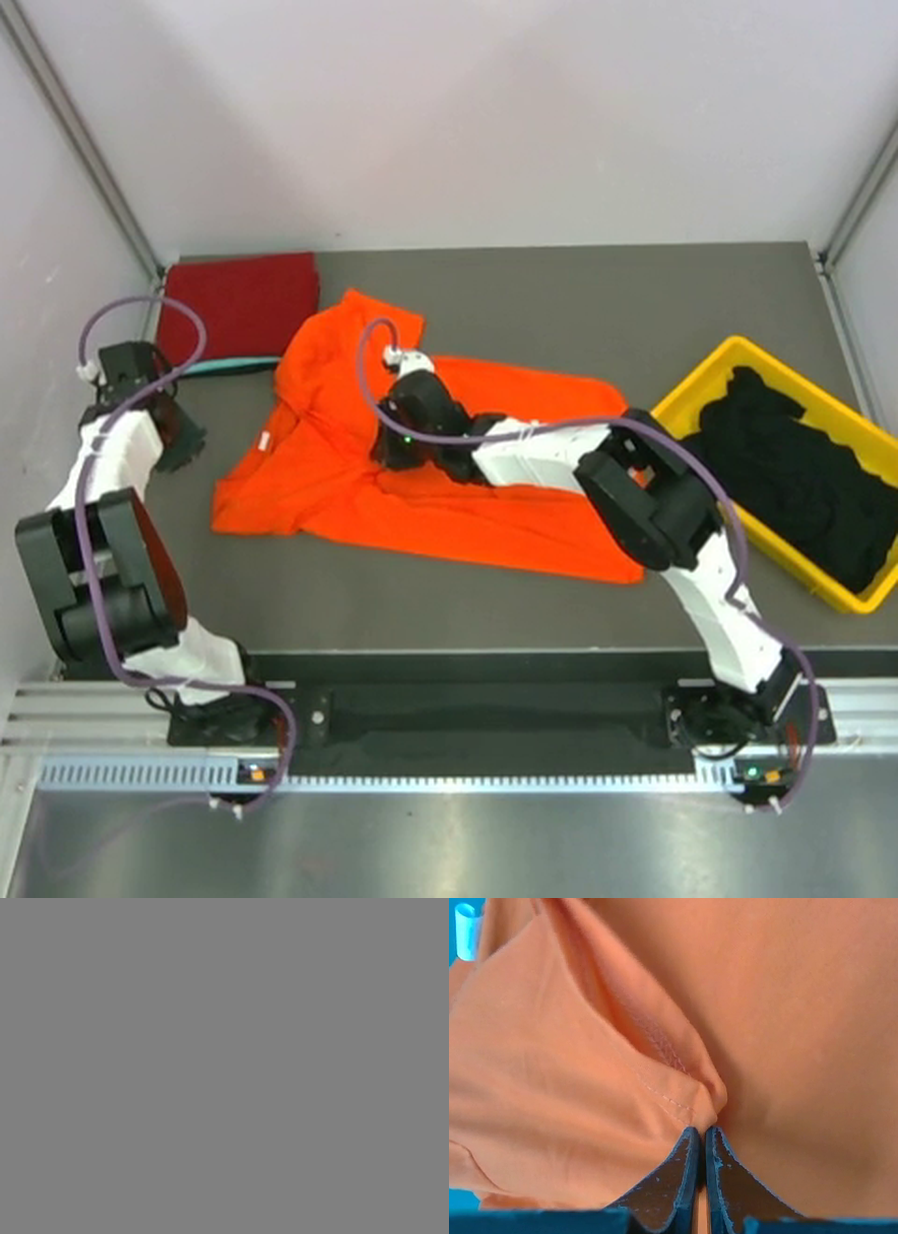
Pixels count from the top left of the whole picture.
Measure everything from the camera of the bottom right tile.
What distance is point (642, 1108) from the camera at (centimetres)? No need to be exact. Roughly 17 centimetres.
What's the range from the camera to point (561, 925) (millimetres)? It's roughly 184 millimetres from the lens.
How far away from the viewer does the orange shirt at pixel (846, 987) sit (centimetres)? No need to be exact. It's roughly 13 centimetres from the lens.
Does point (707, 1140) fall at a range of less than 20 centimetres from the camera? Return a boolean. true
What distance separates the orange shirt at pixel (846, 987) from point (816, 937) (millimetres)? 20 millimetres or so.
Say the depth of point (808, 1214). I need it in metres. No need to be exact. Approximately 0.13 metres.
